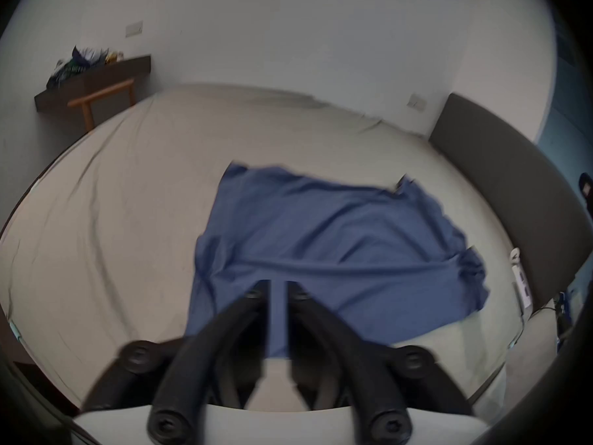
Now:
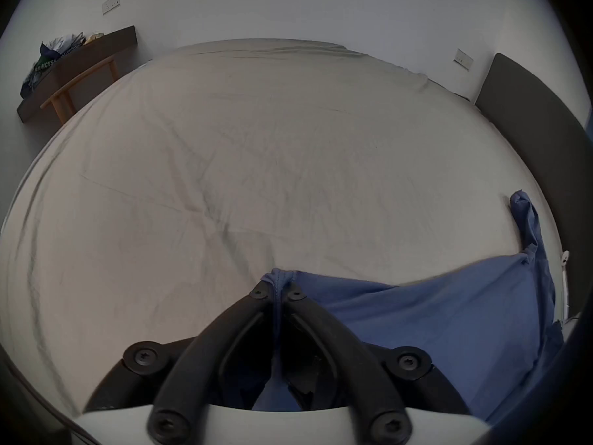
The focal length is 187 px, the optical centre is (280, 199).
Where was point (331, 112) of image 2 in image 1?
[278, 147]
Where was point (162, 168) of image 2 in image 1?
[192, 163]
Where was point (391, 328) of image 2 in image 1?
[282, 224]
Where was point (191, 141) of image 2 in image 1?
[206, 154]
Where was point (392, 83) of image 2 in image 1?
[336, 127]
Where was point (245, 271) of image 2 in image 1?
[227, 198]
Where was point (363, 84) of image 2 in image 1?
[309, 129]
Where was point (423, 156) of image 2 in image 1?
[327, 170]
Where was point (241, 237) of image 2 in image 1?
[227, 188]
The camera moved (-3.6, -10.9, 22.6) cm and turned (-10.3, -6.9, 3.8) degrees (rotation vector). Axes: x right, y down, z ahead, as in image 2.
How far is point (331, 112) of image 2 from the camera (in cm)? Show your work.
In image 1: (278, 147)
Lens distortion: too large to triangulate
Estimated depth ~ 25.6 cm
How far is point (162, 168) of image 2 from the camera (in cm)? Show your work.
In image 1: (192, 163)
Lens distortion: too large to triangulate
Estimated depth ~ 17.4 cm
